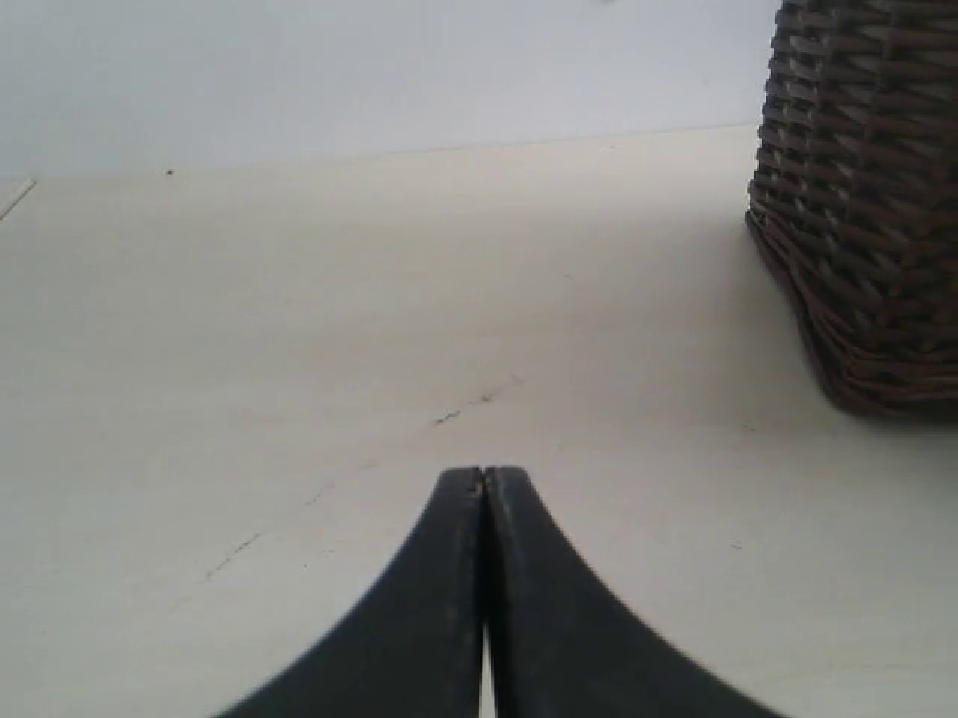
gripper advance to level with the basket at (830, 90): 30.1 cm
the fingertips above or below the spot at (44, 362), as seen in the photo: below
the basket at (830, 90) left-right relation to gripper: right
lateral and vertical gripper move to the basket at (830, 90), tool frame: 18.1 cm to the right and 5.1 cm up
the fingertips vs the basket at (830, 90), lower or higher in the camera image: lower
